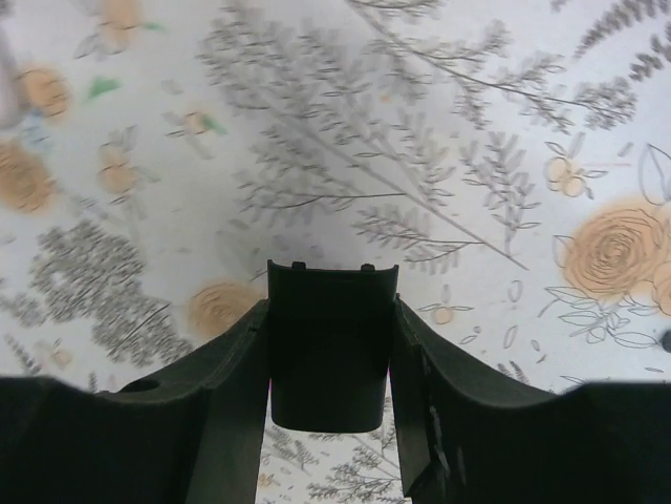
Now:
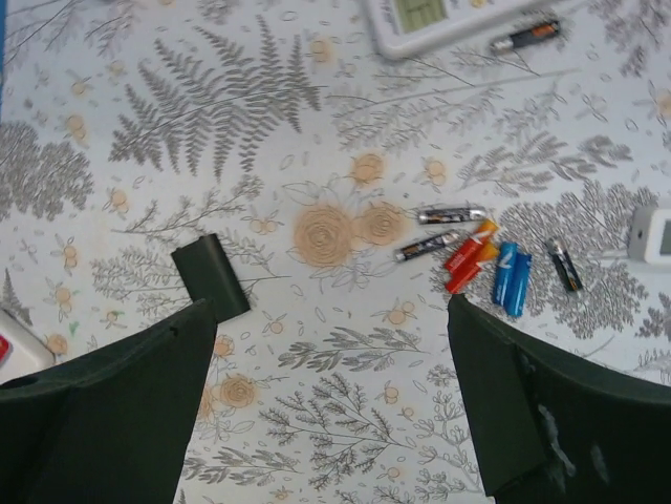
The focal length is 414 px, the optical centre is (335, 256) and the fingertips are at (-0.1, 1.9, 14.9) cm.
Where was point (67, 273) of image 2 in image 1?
out of view
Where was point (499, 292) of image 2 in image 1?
out of view
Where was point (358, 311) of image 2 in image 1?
[554, 362]
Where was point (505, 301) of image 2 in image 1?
out of view
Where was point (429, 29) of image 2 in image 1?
out of view
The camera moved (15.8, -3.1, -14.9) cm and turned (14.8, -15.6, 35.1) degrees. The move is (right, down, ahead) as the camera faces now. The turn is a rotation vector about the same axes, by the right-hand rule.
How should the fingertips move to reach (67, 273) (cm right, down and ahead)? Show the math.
Match in image 1: out of view, so can't triangulate
Depth ≈ 31.6 cm
Right of the camera ≈ -20.8 cm
Down from the camera ≈ 1.3 cm
Offset = (right, down, depth) - fingertips = (-20.8, 1.3, 31.6) - (-0.1, 1.9, 14.9) = (-20.7, -0.6, 16.7) cm
Would the fingertips close on that exact spot? no
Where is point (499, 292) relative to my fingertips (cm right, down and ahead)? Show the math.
Match in image 1: out of view, so can't triangulate
Depth ≈ 27.7 cm
Right of the camera = (x - centre x) · depth / focal length = (499 - 335) · 27.7 / 414 = 11.0 cm
Down from the camera = (y - centre y) · depth / focal length = (292 - 256) · 27.7 / 414 = 2.4 cm
Offset = (right, down, depth) - fingertips = (11.0, 2.4, 27.7) - (-0.1, 1.9, 14.9) = (11.1, 0.5, 12.8) cm
Would the fingertips close on that exact spot? no
